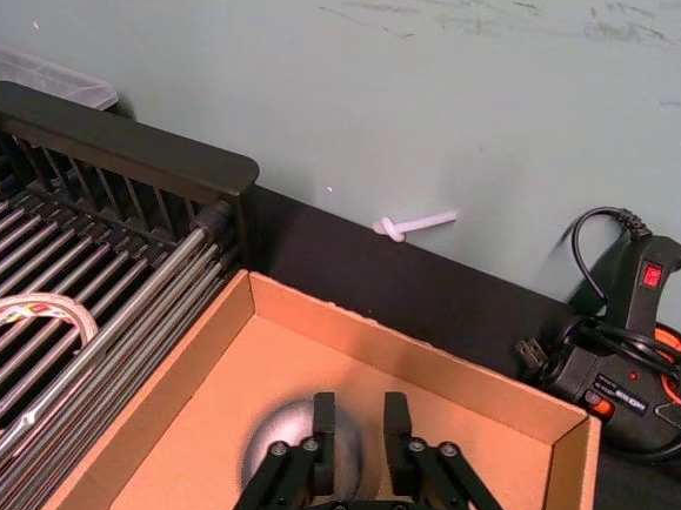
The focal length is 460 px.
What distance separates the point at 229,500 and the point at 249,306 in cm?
11.0

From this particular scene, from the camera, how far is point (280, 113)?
338mm

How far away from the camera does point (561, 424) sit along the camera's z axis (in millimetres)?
232

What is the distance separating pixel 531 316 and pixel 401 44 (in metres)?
0.19

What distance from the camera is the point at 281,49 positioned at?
30.3 centimetres

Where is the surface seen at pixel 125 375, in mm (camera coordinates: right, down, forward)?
(-101, 57, 215)

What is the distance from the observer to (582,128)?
0.25m

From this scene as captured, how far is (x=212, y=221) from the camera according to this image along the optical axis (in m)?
0.24

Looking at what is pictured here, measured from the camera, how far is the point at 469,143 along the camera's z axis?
0.928ft

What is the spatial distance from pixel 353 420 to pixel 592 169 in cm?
18.9

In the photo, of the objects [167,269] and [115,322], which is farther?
[167,269]

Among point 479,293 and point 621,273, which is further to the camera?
point 479,293

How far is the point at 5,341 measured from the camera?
26.5 cm

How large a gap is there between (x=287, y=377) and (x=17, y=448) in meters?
0.14

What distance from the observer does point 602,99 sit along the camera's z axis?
23.3 cm

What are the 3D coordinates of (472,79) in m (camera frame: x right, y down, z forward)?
(0.073, -0.097, 0.258)

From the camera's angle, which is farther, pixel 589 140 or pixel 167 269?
pixel 589 140
